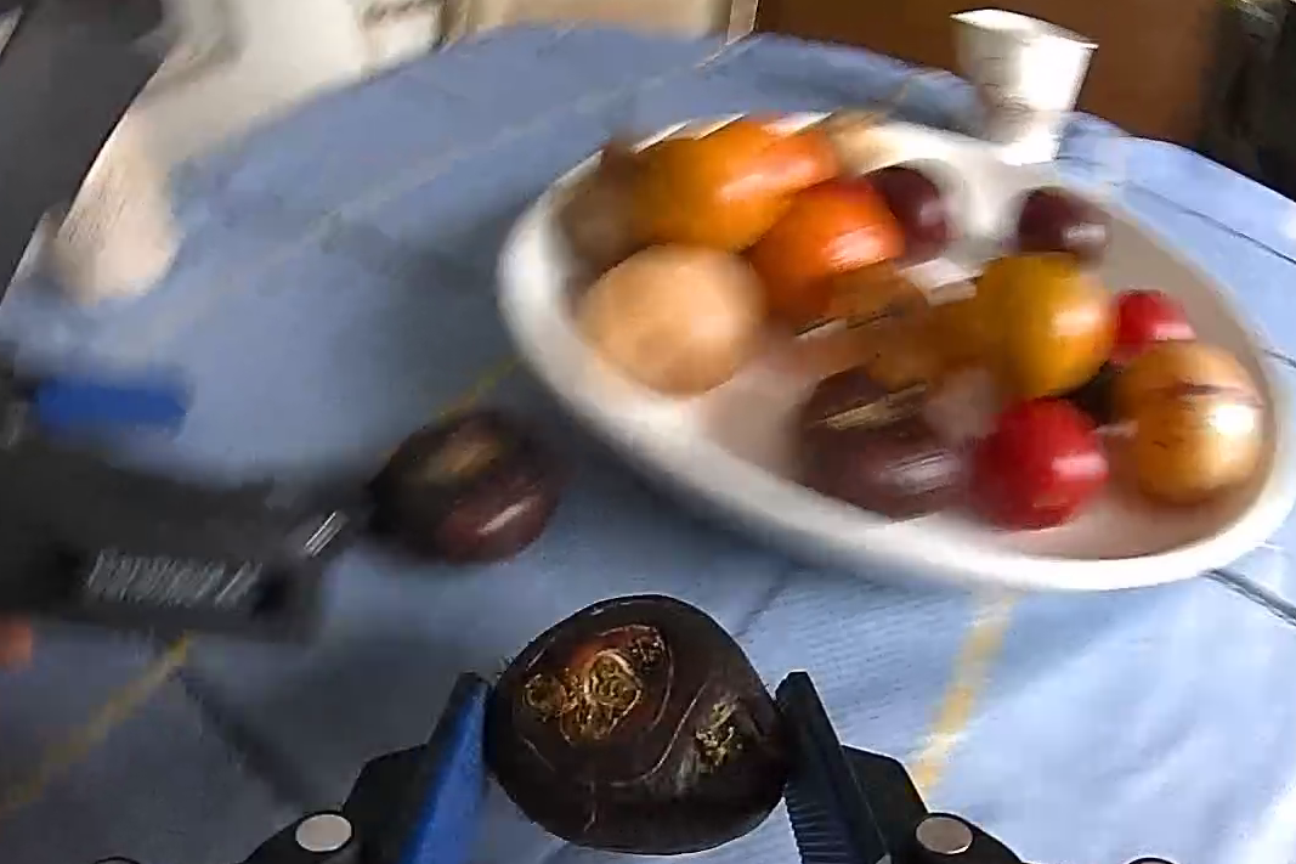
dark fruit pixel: <633, 744>
